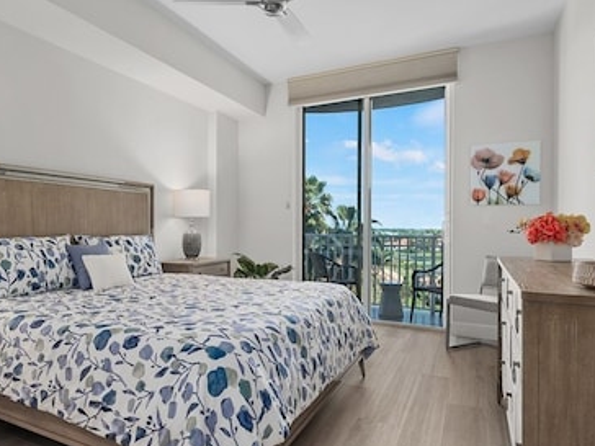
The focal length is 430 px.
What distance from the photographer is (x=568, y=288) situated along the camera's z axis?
4.63 ft

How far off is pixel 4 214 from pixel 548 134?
4.66 meters

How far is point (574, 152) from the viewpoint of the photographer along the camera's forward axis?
3.45m

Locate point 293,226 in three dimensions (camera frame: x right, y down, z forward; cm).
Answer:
(-9, 6, 536)

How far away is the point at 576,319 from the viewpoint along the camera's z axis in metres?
1.28

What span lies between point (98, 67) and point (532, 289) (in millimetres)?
3666

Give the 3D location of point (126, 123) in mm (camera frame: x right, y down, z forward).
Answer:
(-1637, -939, 3904)

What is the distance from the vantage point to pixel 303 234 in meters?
5.45

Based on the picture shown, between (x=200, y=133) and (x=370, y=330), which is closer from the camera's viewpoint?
(x=370, y=330)

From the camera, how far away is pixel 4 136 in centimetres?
280

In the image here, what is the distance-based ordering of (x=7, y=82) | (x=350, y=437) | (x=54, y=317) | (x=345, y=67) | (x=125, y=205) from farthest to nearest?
1. (x=345, y=67)
2. (x=125, y=205)
3. (x=7, y=82)
4. (x=350, y=437)
5. (x=54, y=317)

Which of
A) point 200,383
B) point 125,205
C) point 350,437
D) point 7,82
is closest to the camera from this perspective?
point 200,383

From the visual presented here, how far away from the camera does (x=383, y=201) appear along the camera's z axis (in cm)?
509

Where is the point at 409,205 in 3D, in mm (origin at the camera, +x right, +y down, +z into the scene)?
(1199, -183, 4977)

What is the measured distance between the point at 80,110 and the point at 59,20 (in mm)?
786

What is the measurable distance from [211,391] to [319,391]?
949 mm

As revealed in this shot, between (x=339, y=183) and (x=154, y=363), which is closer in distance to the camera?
(x=154, y=363)

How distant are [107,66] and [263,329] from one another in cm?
301

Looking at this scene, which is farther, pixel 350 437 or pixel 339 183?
pixel 339 183

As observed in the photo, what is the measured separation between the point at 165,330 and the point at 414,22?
3502 millimetres

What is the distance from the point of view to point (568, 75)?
3.63 metres

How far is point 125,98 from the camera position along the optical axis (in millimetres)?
3882

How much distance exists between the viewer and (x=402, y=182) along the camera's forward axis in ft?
16.4
